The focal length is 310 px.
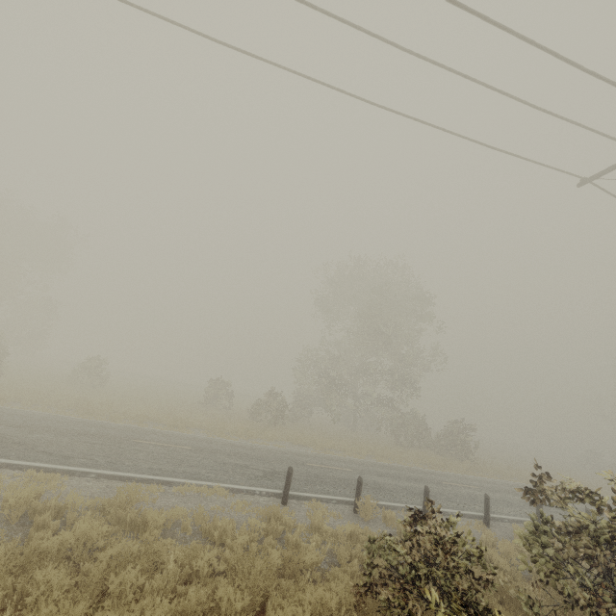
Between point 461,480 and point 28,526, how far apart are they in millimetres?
18924

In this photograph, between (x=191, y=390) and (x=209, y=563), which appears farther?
(x=191, y=390)

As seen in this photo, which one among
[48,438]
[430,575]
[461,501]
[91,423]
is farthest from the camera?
[91,423]

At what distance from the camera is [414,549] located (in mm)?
5090

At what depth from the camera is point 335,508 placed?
394 inches

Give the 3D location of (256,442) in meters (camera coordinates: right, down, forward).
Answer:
(-2.93, 7.63, 17.50)

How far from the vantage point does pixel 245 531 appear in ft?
22.5

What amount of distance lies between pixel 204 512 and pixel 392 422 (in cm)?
2450

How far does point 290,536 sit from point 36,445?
8.68m

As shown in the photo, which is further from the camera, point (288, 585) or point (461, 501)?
point (461, 501)

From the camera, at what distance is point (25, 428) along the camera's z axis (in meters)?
11.1

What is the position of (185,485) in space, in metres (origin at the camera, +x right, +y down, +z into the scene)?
(-3.61, 5.23, 9.07)

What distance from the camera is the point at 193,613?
4602mm

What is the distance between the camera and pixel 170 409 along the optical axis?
22.9 meters

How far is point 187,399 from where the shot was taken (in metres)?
30.3

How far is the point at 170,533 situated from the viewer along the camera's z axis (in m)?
6.68

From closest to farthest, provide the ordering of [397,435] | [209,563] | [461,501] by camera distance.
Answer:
[209,563]
[461,501]
[397,435]

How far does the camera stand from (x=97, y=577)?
15.3 ft

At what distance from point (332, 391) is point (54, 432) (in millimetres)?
19173

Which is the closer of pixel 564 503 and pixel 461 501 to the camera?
pixel 564 503
